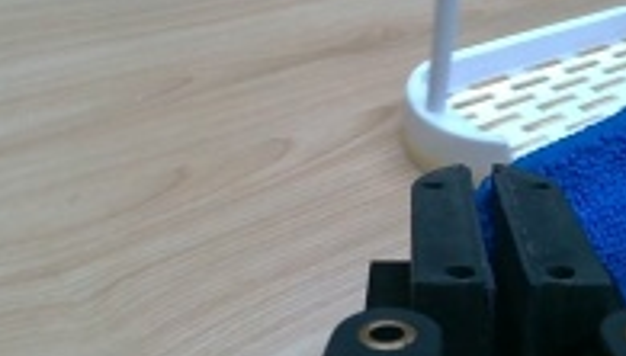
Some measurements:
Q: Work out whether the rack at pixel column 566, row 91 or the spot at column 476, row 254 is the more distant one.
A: The rack at pixel column 566, row 91.
